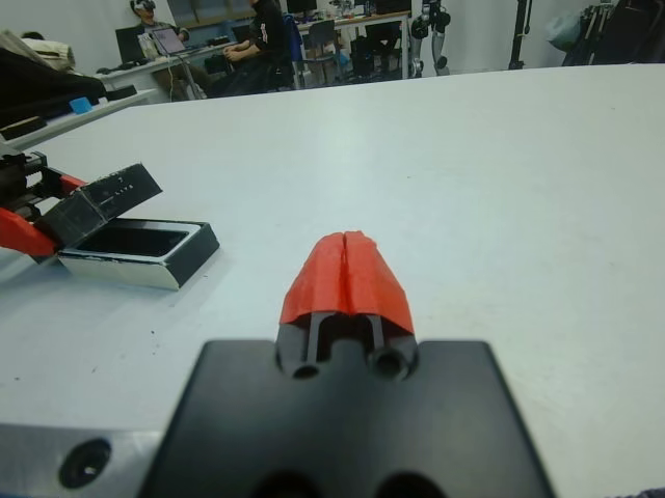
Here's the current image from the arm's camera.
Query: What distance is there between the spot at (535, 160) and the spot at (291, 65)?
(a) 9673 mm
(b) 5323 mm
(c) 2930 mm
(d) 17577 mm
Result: (c) 2930 mm
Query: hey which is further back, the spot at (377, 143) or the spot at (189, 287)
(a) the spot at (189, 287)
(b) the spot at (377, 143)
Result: (b) the spot at (377, 143)
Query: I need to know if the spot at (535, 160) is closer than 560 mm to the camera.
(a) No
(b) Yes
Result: (b) Yes
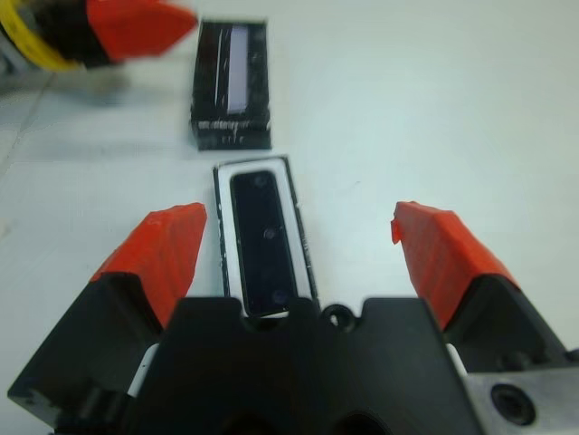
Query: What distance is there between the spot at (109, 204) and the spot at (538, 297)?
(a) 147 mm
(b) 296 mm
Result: (b) 296 mm
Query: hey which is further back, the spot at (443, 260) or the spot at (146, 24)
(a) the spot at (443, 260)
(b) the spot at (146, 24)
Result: (b) the spot at (146, 24)
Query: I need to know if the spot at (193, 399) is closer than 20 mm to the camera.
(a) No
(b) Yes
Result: (a) No
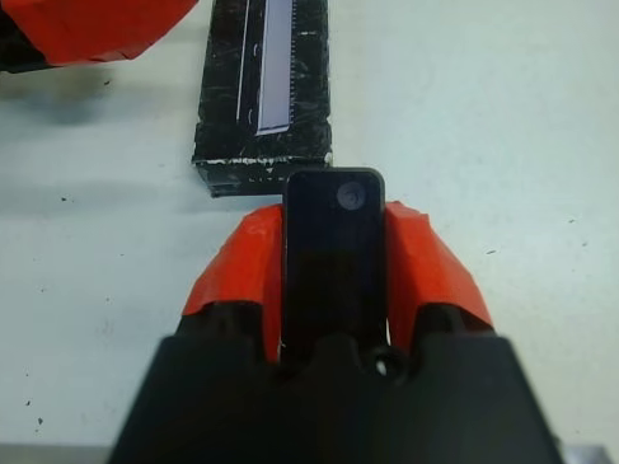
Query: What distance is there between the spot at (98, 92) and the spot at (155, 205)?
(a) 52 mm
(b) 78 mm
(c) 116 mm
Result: (b) 78 mm
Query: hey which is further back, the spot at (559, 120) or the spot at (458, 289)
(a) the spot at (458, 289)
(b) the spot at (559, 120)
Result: (b) the spot at (559, 120)
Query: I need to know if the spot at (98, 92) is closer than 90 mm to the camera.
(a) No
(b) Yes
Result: (a) No
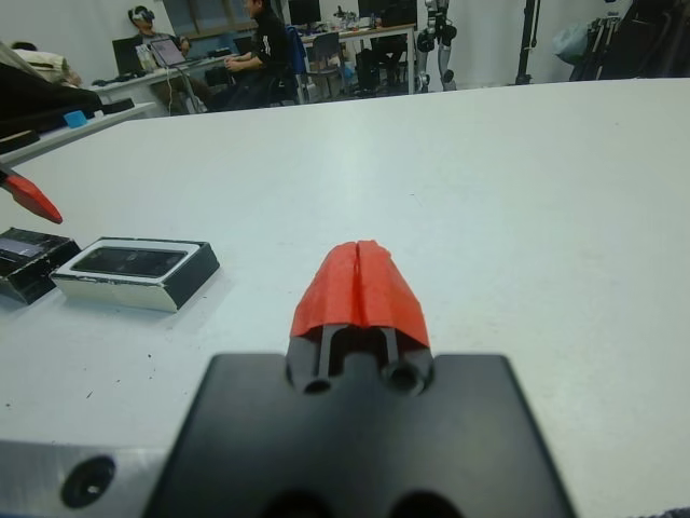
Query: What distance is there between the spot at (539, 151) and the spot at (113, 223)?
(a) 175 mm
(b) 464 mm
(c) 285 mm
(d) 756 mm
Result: (b) 464 mm
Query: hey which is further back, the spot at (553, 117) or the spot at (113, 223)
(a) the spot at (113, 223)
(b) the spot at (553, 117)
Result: (b) the spot at (553, 117)
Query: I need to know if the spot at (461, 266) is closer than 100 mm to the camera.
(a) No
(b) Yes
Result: (a) No
